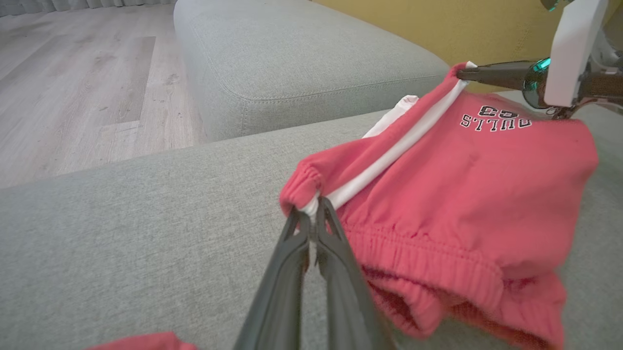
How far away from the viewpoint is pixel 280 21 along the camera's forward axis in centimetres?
58.3

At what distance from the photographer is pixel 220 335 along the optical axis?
0.342ft

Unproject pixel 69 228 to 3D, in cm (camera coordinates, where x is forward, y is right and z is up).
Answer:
(14.4, -15.4, -2.7)

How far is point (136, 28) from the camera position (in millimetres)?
1722

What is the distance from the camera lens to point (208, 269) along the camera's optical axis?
0.415 feet

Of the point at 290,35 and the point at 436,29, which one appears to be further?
the point at 436,29

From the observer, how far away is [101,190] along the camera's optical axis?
0.17 meters

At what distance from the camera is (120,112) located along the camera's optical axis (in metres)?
0.91

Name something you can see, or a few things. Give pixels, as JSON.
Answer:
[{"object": "red shorts", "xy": [462, 194]}, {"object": "elastic waistband", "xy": [428, 263]}]

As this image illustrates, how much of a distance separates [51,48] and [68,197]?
2.08m

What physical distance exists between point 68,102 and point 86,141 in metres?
0.36

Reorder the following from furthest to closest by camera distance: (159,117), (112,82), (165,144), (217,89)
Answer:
(112,82) > (159,117) > (165,144) > (217,89)

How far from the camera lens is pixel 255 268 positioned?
128 mm

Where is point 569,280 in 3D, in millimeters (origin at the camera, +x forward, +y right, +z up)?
(130, 150, -55)

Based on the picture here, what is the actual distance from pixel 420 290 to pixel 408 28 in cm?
82.7

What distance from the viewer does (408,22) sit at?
2.272 ft

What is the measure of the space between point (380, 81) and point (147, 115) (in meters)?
0.89

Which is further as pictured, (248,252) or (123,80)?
(123,80)
